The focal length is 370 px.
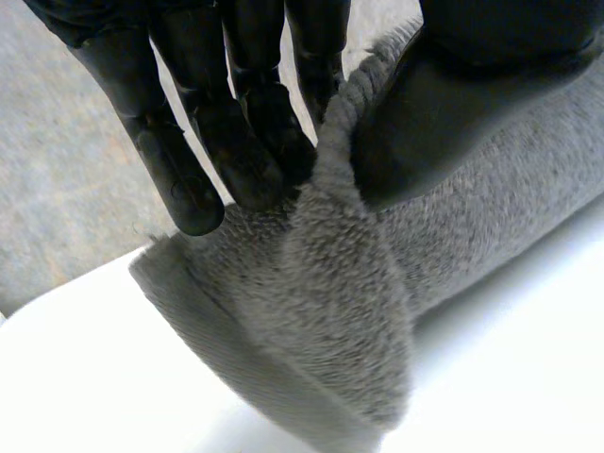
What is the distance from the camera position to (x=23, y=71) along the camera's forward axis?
1.624 ft

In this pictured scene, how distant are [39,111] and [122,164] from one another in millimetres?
124

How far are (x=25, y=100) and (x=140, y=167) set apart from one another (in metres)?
0.17

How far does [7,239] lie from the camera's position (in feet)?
1.74

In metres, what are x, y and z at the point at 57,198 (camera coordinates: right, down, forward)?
(-0.366, -0.046, 0.546)

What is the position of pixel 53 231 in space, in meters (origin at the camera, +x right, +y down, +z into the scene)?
(-0.377, 0.003, 0.554)

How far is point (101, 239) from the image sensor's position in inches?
23.07

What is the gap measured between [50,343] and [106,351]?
10.2 cm

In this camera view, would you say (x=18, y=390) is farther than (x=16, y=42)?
No

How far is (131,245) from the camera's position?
23.93 inches

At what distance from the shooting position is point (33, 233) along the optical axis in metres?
0.54

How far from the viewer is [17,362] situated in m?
0.39

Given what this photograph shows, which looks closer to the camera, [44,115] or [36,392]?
[36,392]

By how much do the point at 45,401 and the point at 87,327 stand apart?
105 mm

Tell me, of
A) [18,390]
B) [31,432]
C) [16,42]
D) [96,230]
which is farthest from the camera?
[96,230]

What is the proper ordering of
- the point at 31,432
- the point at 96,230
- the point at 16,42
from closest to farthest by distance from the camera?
the point at 31,432
the point at 16,42
the point at 96,230

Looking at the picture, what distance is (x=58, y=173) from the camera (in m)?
0.54

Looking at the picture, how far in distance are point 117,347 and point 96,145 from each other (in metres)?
0.34

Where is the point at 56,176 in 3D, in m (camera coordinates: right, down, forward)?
(-0.362, -0.078, 0.539)

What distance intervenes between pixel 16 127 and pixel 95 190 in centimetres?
12.6

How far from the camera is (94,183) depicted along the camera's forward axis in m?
0.56

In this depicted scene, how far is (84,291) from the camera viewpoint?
1.699ft

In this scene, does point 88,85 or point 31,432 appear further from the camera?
point 88,85
